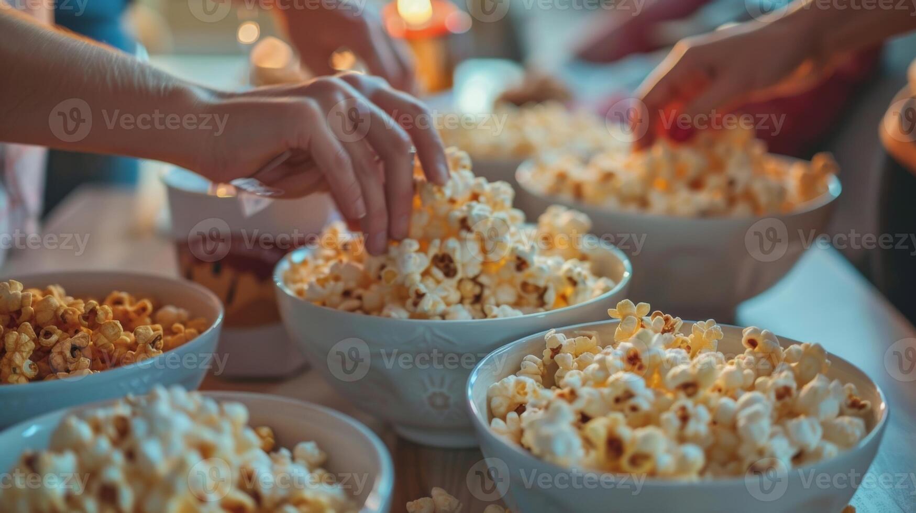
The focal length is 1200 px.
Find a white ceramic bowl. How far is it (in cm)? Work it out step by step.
Pixel: (422, 353)
Edge pixels: (315, 366), (626, 295)
Size in the image = √((626 − 315)² + (366 − 295)²) = 319 px
Real size ≈ 14.2 cm
Depth = focal length × real size / size in the image = 1200 × 14.2 / 319 = 53.4 cm
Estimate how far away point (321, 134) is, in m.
0.537
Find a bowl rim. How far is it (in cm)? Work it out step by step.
Pixel: (651, 480)
Edge pixels: (464, 403), (886, 425)
Size in the image = √((886 − 464)² + (425 − 403)²) = 423 px
Real size ≈ 16.1 cm
Depth = focal length × real size / size in the image = 1200 × 16.1 / 423 = 45.7 cm
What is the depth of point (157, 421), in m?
0.420
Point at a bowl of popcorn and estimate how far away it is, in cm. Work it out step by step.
Pixel: (441, 298)
Edge pixels: (304, 350), (598, 240)
Size in the image = √((598 − 304)² + (350 − 240)²) = 314 px
Real size ≈ 14.5 cm
Depth = focal length × real size / size in the image = 1200 × 14.5 / 314 = 55.4 cm
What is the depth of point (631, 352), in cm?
48.4
